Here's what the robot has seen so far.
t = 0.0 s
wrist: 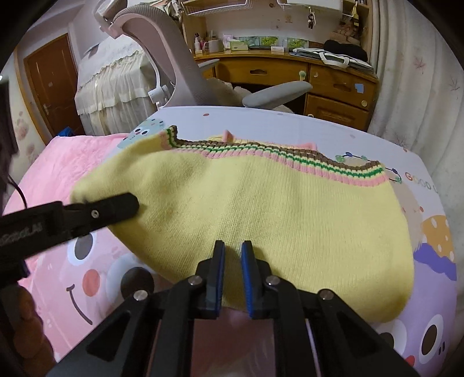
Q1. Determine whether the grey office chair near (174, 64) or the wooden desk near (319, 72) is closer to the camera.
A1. The grey office chair.

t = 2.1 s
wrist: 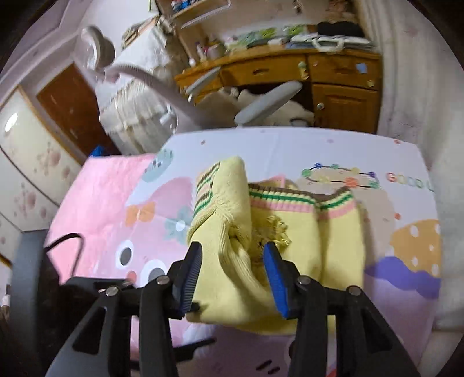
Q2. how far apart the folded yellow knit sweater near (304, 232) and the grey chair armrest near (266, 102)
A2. 0.390 m.

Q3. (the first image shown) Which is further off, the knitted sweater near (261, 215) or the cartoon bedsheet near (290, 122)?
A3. The cartoon bedsheet.

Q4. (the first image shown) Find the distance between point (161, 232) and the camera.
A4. 0.134 m.

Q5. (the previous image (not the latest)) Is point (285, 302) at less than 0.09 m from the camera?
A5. Yes.

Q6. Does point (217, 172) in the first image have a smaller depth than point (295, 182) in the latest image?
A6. Yes.

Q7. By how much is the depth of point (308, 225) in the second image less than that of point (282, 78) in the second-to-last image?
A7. 0.524 m.

